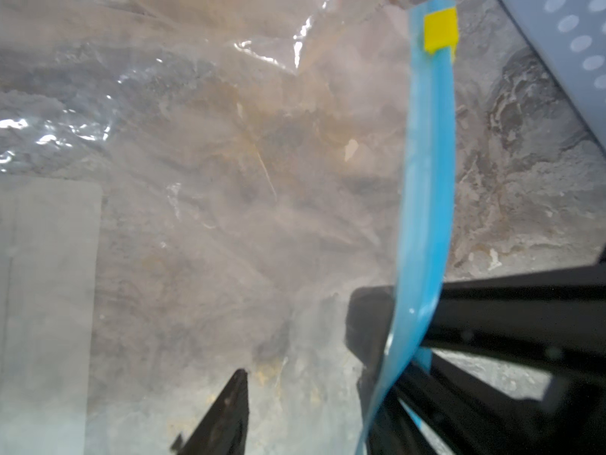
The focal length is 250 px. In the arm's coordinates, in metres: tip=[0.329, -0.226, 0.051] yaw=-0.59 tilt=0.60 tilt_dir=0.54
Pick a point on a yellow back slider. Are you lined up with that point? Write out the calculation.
Yellow back slider: at (439, 36)
Where the gripper would land if lowered vertically: (286, 343)
Gap right in the image: about 0.029 m
Gap up in the image: about 0.100 m
Image right, in the arm's axes = (cos(yaw), sin(yaw)) = (cos(-0.59), sin(-0.59)) = (0.831, -0.556)
Image up, in the arm's axes = (-sin(yaw), cos(yaw)) = (0.556, 0.831)
Move = gap right * image right + gap up * image up = 0.029 * (0.831, -0.556) + 0.100 * (0.556, 0.831) = (0.080, 0.067) m
Target = tip + move = (0.329, -0.226) + (0.080, 0.067) = (0.409, -0.159) m
Length of the move = sqrt(0.080^2 + 0.067^2) = 0.104 m
Lined up (within 0.02 m)? 0.104 >= 0.02, so no
